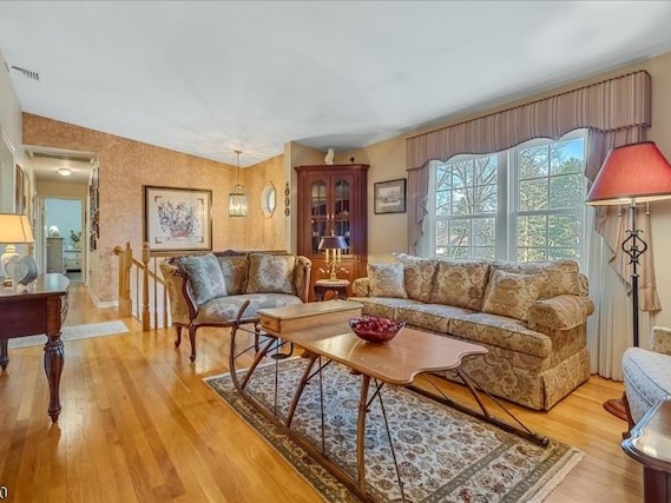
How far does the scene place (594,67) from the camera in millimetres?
2852

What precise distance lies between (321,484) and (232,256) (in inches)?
112

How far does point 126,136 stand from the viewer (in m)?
5.55

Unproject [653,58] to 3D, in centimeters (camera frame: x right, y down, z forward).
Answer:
(225, -137, 268)

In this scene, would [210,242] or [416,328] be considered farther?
[210,242]

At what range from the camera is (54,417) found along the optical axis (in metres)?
2.07

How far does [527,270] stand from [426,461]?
5.95 ft

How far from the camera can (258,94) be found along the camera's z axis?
3672 millimetres

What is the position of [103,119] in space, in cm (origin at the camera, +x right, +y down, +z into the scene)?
(-321, -182, 491)

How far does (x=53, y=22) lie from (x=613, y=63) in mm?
4340

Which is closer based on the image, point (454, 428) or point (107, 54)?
point (454, 428)

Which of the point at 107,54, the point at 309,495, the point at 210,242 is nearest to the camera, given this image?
the point at 309,495

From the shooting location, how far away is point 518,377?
7.94 ft

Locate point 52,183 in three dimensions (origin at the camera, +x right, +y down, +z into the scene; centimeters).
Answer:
(-646, -156, 807)

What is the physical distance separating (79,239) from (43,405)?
9.88m

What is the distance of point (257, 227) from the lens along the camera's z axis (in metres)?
6.45

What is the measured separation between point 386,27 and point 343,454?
2.63 m

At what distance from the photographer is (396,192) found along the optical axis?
454 centimetres

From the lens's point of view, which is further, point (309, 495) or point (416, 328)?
point (416, 328)

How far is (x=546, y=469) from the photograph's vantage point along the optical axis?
1.75 m

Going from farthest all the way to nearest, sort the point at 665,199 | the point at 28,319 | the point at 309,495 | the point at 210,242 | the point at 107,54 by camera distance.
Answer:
the point at 210,242, the point at 107,54, the point at 665,199, the point at 28,319, the point at 309,495

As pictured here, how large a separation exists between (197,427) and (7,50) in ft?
13.1

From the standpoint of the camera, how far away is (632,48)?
2.60m
